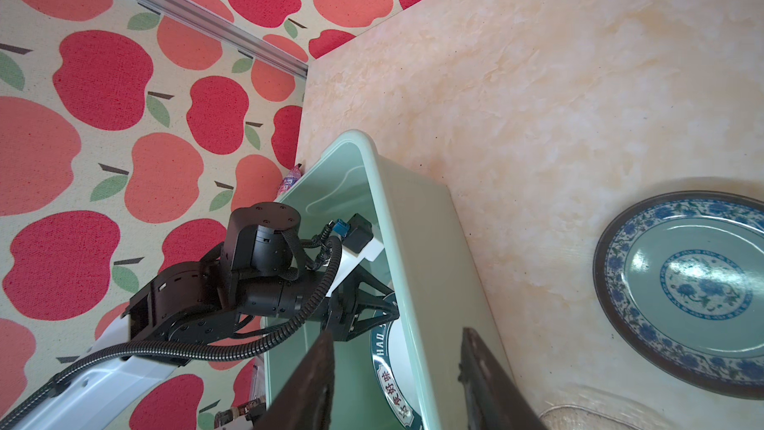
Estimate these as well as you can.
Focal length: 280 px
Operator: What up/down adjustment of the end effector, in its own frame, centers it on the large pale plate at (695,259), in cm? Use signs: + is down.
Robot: 7.8
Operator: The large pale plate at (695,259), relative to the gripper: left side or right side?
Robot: right
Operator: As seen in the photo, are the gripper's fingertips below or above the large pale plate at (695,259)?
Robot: below
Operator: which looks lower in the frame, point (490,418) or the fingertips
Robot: point (490,418)
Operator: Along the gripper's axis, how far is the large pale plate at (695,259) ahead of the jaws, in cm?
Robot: 13.7
